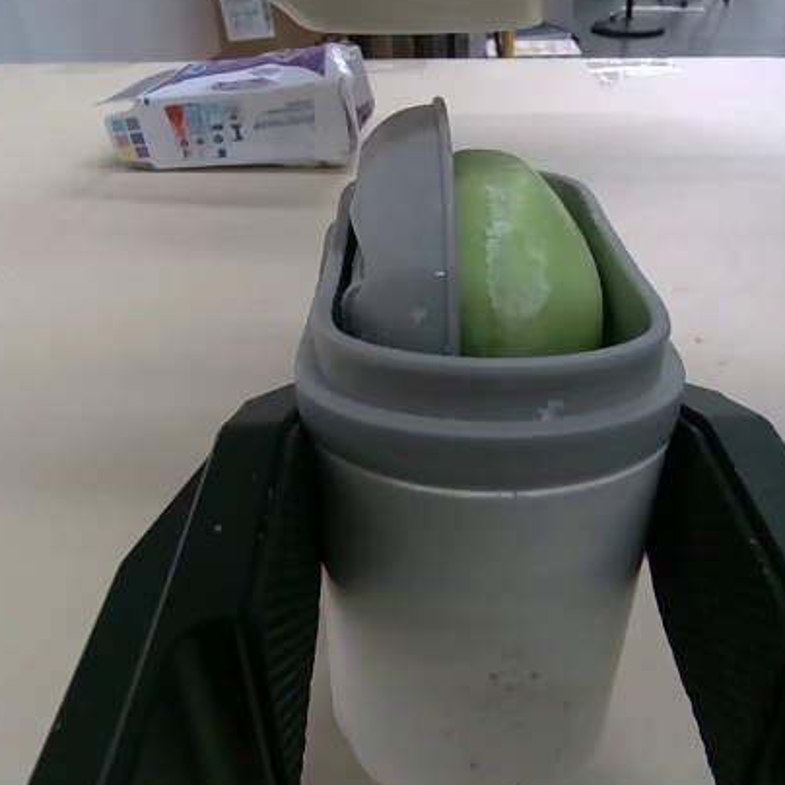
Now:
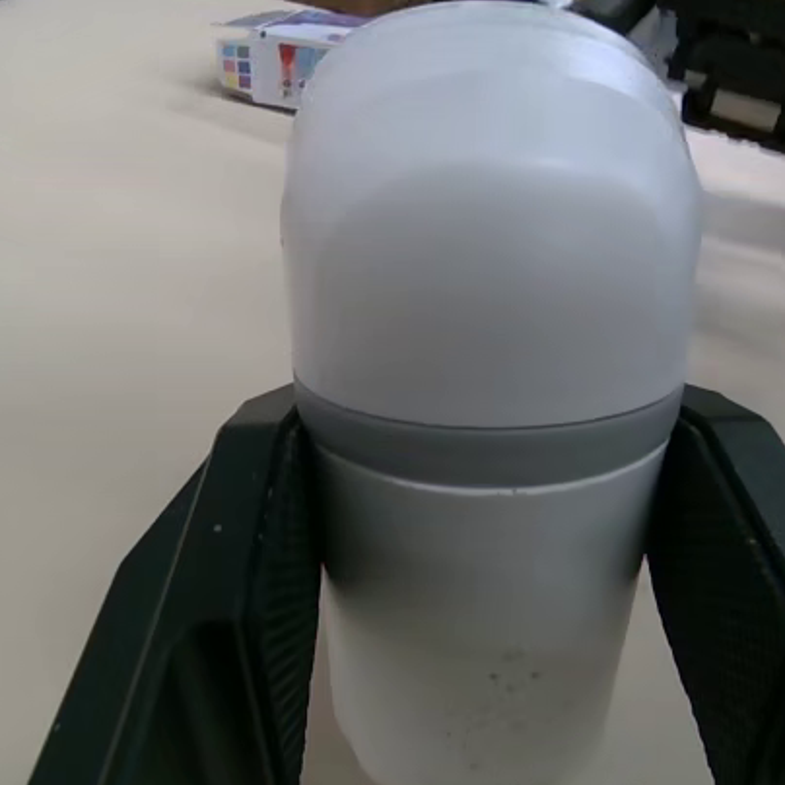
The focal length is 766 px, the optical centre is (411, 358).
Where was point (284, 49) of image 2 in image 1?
[171, 111]
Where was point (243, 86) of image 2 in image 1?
[142, 156]
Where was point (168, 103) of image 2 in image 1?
[70, 191]
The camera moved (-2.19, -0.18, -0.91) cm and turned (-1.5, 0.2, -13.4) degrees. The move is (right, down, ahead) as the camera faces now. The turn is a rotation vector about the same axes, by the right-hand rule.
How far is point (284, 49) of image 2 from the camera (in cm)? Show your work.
Match in image 1: (171, 111)
Lens distortion: small
With the camera's turn undone = (171, 111) rotated by (1.5, -0.2, 13.4) degrees = (233, 39)
Shift in x = 233 − 284 = -51 px
Pixels from centre = 233 − 411 = -178 px
Depth = (focal length × move right − pixels from centre × move ahead) ÷ shift = (766 × (-2.19) − (-178) × (-0.91)) ÷ (-51) = (-1677.54 − 161.98) ÷ (-51) = -1839.52 ÷ (-51) = 36.1 cm
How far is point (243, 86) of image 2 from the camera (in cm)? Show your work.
Match in image 1: (142, 156)
Lens distortion: small
With the camera's turn undone = (142, 156) rotated by (1.5, -0.2, 13.4) degrees = (194, 76)
Shift in x = 194 − 243 = -49 px
Pixels from centre = 194 − 411 = -217 px
Depth = (focal length × move right − pixels from centre × move ahead) ÷ shift = (766 × (-2.19) − (-217) × (-0.91)) ÷ (-49) = (-1677.54 − 197.47) ÷ (-49) = -1875.01 ÷ (-49) = 38.3 cm
